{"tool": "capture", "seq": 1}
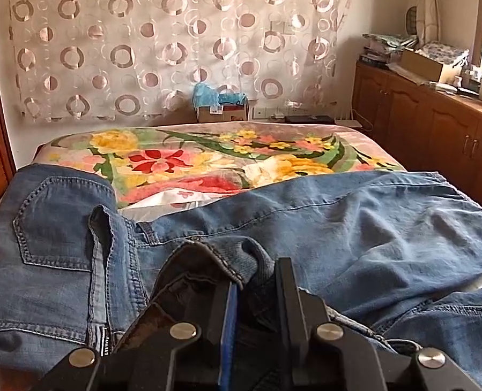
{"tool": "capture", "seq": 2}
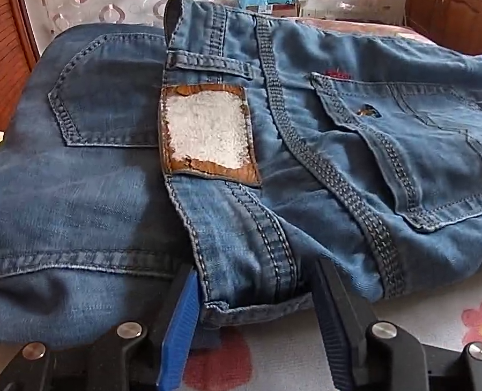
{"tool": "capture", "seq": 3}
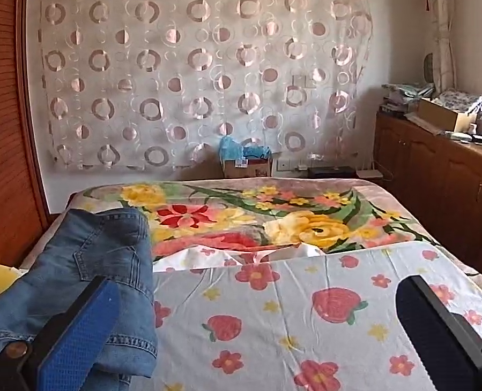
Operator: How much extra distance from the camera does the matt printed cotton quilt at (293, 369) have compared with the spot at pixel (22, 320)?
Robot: about 0.07 m
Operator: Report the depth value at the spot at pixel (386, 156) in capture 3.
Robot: about 2.21 m
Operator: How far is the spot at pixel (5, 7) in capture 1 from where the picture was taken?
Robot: about 1.42 m
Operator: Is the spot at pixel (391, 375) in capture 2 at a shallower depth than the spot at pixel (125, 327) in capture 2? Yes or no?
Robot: yes
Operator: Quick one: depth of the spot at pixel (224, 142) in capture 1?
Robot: about 1.32 m
